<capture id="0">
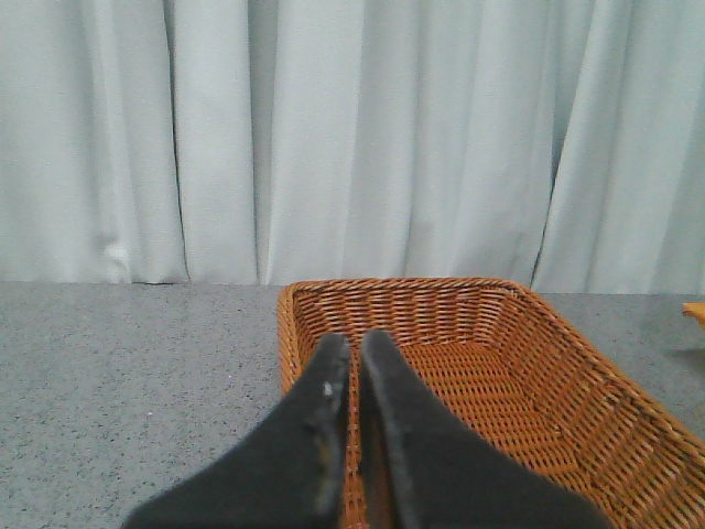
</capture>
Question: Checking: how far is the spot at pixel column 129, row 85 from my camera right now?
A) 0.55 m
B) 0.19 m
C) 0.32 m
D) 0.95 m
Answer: A)

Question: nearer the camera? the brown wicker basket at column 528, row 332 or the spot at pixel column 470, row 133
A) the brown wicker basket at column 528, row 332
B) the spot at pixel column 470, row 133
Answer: A)

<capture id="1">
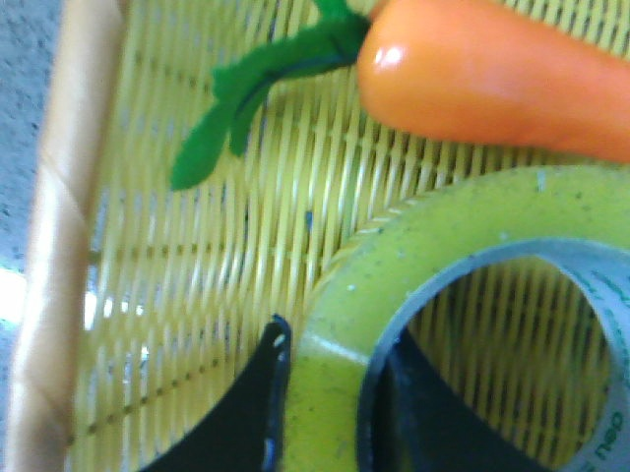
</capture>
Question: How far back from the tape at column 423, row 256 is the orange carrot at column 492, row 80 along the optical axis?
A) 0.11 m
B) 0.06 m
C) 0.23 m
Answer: B)

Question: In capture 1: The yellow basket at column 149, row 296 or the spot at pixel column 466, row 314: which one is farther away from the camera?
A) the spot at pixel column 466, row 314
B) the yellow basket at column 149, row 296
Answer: A)

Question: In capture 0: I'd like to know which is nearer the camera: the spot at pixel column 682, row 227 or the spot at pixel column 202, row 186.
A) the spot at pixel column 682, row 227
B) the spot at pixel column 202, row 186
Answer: B)

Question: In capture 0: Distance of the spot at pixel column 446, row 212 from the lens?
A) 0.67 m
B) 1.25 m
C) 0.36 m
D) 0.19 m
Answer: A)

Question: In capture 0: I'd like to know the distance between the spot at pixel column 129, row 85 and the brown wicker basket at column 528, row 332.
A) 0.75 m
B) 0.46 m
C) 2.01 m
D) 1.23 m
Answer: B)

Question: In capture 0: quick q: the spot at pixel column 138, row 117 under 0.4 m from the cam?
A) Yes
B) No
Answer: B)

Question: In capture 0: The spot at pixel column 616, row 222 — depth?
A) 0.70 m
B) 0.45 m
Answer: A)

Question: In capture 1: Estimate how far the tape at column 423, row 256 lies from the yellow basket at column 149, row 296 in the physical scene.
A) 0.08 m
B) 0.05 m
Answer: A)

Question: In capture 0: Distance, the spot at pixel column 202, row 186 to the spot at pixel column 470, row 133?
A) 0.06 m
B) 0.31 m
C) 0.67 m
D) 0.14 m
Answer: B)

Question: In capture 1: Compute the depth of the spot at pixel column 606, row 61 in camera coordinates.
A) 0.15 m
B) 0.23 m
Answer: A)

